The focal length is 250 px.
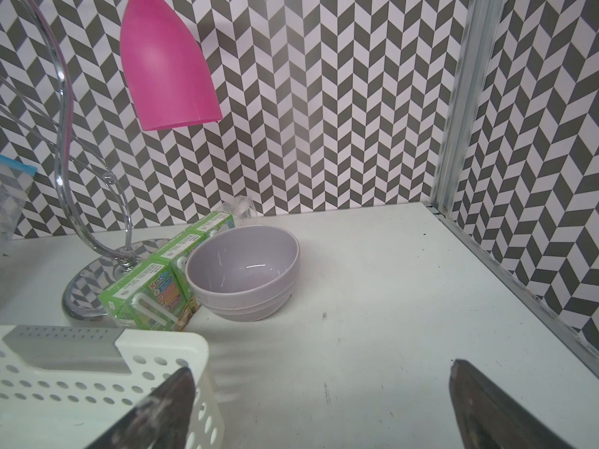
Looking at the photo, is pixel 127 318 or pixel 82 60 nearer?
pixel 127 318

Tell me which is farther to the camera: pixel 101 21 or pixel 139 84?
pixel 101 21

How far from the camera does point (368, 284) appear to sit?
1.076 feet

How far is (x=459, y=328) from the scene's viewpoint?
0.268 meters

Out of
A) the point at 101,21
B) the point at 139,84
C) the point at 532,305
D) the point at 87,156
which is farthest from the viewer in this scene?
the point at 87,156

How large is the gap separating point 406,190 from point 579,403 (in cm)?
39.4

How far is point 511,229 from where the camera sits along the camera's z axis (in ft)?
1.235

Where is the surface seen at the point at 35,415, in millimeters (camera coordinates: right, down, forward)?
(-227, 153, 213)

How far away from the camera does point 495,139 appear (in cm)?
40.1

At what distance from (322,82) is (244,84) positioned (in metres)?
0.133

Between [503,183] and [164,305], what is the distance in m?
0.495

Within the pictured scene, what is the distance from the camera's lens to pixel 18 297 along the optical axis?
358 millimetres

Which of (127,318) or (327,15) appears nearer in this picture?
(127,318)

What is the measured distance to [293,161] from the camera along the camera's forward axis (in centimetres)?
49.6

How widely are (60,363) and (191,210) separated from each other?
1.239 ft

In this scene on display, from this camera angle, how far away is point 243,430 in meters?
0.199

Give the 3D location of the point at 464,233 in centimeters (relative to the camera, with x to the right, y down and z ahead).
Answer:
(29.9, 1.5, 45.6)

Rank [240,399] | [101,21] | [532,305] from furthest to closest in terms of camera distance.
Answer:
[101,21] → [532,305] → [240,399]

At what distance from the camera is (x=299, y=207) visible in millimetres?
537

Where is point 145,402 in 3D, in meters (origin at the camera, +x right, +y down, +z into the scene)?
(-0.043, 0.047, 0.069)

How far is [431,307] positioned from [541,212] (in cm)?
19.6

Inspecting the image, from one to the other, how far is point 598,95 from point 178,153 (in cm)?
57.7

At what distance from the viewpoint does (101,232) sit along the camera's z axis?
21.10 inches
